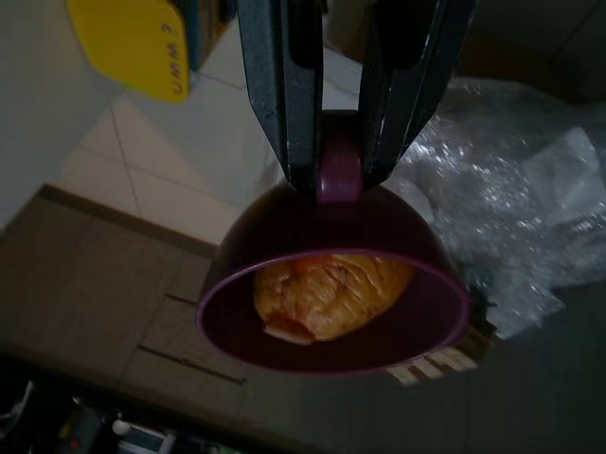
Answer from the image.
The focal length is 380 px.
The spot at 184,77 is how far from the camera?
0.792 metres
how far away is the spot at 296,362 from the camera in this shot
0.170 metres
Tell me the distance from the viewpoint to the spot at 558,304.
0.691 metres
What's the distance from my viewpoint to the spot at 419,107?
0.073 metres
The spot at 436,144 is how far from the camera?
0.637 metres
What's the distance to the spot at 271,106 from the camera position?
0.072 metres
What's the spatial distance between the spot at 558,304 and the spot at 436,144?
0.382 metres
